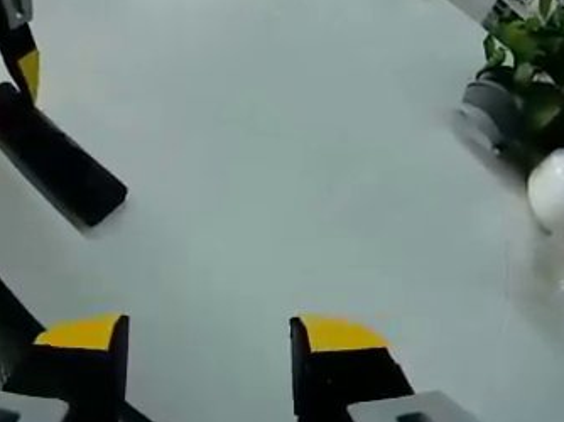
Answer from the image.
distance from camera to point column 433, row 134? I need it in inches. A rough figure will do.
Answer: Depth: 16 inches.
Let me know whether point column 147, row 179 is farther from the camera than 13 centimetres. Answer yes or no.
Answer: Yes
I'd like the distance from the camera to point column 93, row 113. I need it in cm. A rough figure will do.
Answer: Somewhere near 24 centimetres.
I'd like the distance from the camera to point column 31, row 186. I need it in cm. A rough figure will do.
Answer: I'd say 20 centimetres.
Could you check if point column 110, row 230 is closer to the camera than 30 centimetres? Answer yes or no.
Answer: Yes
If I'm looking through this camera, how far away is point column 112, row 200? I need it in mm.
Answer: Approximately 210 millimetres.
